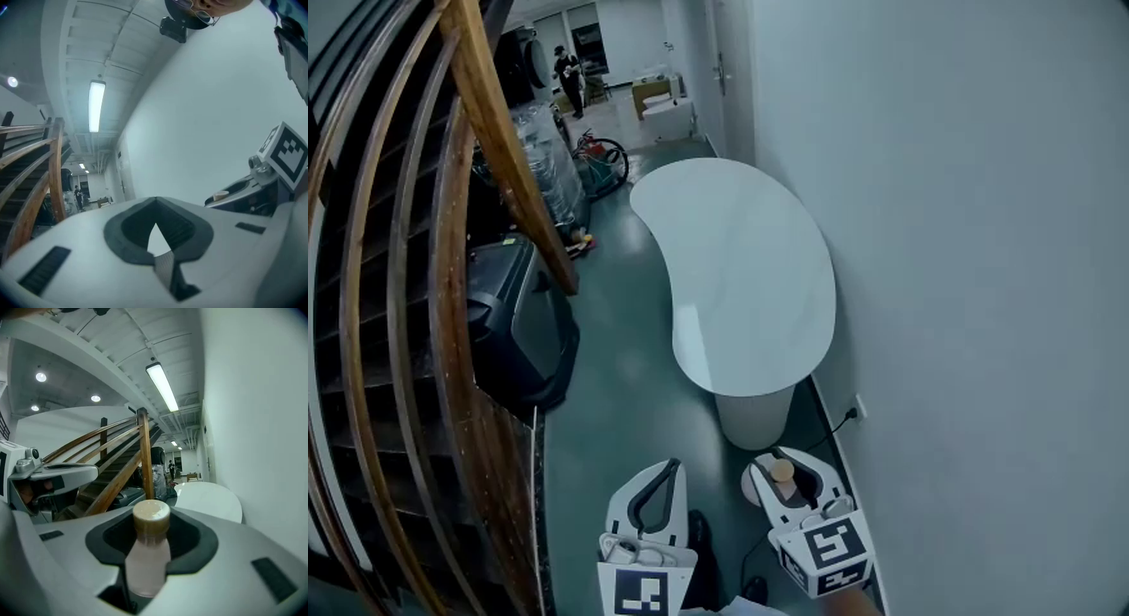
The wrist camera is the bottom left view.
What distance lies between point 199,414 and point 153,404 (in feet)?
3.25

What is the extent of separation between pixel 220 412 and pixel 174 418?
133.8cm

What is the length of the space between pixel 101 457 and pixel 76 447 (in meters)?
0.57

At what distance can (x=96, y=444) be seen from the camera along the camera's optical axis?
1773mm

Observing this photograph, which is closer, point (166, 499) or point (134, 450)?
point (134, 450)

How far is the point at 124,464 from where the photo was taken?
1218mm

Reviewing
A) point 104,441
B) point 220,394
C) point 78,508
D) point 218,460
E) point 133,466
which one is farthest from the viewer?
point 104,441

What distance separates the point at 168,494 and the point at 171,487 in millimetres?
181

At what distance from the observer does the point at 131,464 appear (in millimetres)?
1217

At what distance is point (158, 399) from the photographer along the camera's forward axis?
4.787 ft

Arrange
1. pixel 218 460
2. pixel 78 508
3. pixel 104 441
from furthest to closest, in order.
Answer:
pixel 104 441 > pixel 218 460 > pixel 78 508

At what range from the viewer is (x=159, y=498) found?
1.75 metres

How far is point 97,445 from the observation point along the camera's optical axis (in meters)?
1.78

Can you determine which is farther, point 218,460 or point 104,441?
point 104,441

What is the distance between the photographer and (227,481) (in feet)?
2.34

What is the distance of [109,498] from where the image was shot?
2.873 feet

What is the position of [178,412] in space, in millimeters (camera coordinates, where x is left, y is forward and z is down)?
(-479, 1669, -973)

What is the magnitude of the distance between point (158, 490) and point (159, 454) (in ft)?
3.05

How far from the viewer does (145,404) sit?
4.554ft

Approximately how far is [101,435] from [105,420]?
392mm

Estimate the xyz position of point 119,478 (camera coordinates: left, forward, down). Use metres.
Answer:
(0.402, 1.027, 0.197)

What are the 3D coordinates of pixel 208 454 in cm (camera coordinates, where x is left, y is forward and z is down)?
(-103.0, 159.2, -14.3)

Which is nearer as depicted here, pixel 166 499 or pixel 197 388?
pixel 197 388
